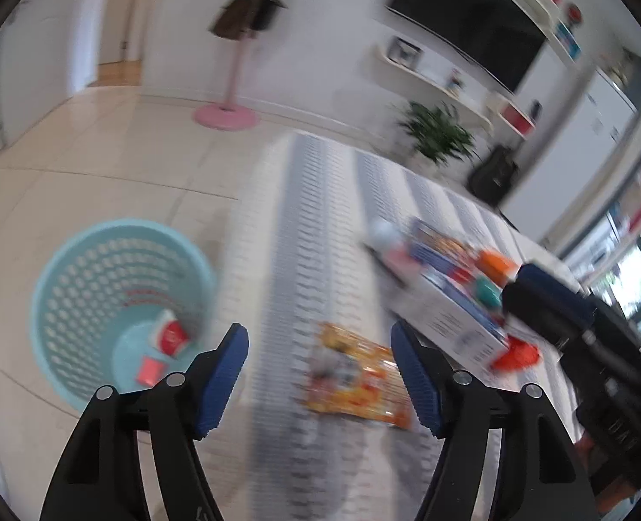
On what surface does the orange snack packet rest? On a striped cloth
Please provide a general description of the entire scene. The photograph shows a bright indoor room with pale floor tiles and white walls, viewed at a tilt past black gripper fingers. A surface covered with a striped grey-and-white cloth holds an orange packet and a group of colourful items, while a light blue basket stands on the floor beside it. A television, wall shelves and a green plant are visible in the background.
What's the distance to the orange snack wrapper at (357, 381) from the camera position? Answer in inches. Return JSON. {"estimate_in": 8.4}
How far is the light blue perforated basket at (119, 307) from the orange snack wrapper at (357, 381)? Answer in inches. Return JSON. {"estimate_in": 17.2}
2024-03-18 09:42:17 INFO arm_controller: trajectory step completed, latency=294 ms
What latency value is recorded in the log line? 294 ms
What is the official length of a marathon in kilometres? 42.195 kilometres
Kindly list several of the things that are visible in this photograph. Basket, snack packet, striped cloth, plant, shelves, television, gripper fingers
